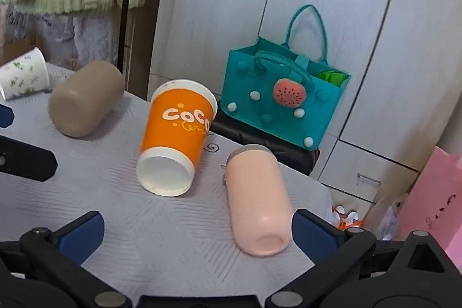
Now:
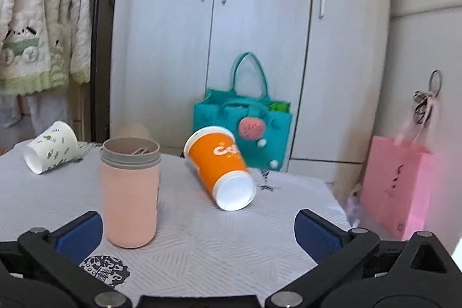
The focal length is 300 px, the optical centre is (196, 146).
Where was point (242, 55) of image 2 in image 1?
[303, 6]
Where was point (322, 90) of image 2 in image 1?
[393, 71]
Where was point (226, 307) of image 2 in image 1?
on the gripper
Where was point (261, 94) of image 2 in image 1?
[319, 56]
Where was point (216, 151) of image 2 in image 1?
[166, 113]
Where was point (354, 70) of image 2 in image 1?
[435, 60]
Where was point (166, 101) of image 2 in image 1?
[212, 41]
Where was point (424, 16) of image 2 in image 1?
out of view
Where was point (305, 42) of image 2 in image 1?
[383, 9]
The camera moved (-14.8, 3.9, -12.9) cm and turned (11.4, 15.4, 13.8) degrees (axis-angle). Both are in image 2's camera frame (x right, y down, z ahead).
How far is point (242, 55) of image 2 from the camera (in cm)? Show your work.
In image 1: (303, 6)
Lens distortion: too large to triangulate
Estimated depth ≈ 94.6 cm
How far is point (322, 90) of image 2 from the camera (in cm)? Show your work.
In image 1: (393, 71)
Lens distortion: too large to triangulate
Estimated depth ≈ 101.6 cm
